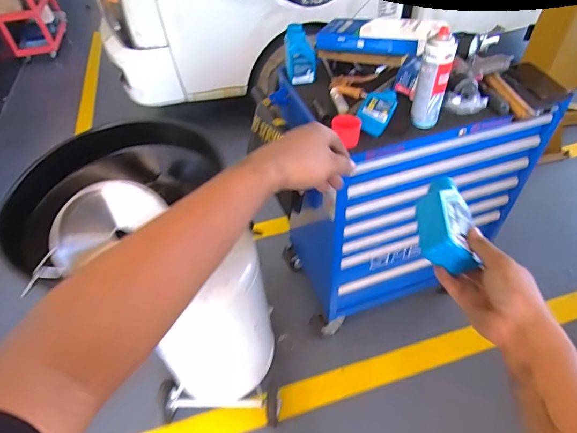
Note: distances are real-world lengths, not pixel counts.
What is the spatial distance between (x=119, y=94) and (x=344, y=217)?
178.1cm

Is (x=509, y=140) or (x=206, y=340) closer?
(x=509, y=140)

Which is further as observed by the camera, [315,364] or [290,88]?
[315,364]

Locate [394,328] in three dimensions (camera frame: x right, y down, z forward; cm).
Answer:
(42.2, 44.5, 149.7)

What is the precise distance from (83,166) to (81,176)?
0.065 ft

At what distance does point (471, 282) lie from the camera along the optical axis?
1.541 feet

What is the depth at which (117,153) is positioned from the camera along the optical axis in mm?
815

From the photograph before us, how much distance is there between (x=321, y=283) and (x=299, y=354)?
293 mm

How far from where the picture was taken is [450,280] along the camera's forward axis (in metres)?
0.469

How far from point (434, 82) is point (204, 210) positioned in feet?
2.248

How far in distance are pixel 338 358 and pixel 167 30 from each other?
1642 millimetres

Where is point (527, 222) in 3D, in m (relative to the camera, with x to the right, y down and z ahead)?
(1.159, 0.027, 1.819)

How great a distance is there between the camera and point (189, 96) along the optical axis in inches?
79.73

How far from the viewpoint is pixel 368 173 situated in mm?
906

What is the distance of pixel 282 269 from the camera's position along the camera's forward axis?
1.666 meters

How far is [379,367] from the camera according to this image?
1.444 meters

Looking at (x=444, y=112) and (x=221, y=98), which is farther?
(x=221, y=98)

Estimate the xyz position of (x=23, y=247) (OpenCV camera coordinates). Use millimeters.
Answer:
(-513, 61, 729)

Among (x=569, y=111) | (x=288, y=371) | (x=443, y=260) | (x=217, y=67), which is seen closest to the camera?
(x=443, y=260)

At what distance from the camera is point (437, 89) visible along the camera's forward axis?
82.7cm

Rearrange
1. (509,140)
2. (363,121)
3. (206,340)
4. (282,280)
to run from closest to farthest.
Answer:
(363,121) → (509,140) → (206,340) → (282,280)

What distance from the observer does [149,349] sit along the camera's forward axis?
11.89 inches

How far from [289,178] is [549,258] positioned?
185.7cm
